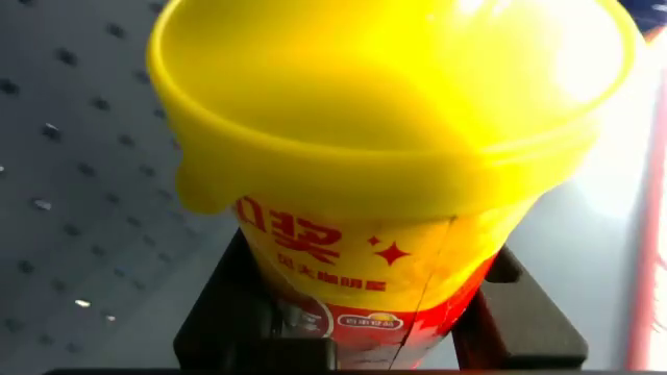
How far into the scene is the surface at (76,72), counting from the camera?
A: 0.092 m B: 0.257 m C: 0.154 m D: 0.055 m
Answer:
C
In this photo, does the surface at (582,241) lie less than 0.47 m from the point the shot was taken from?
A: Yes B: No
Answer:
A
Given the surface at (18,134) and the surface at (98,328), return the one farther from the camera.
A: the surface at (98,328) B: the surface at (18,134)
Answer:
A
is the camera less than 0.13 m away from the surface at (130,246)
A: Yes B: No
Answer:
B
